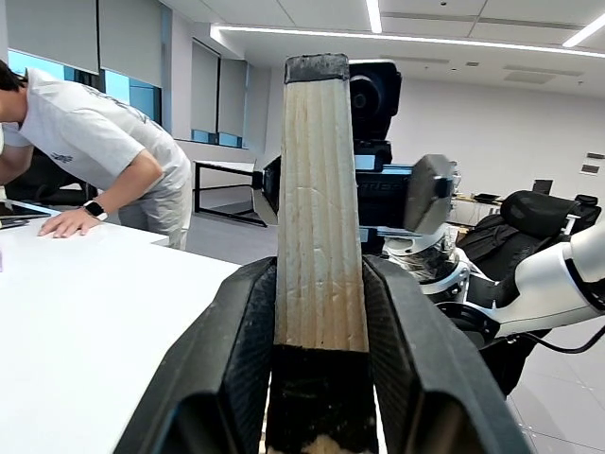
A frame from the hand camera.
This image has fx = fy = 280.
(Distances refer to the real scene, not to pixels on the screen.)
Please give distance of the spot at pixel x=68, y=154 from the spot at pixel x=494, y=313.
114.0 cm
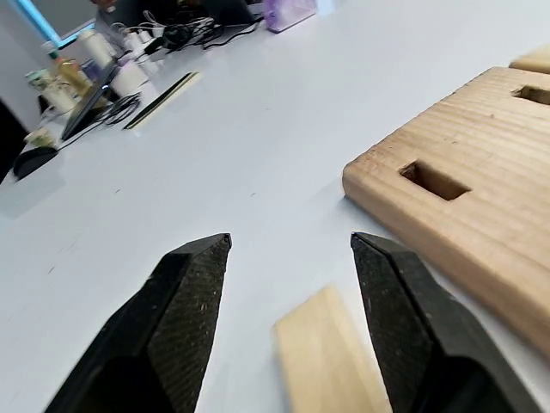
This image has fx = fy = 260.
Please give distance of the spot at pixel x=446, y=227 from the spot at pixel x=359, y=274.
6.0 cm
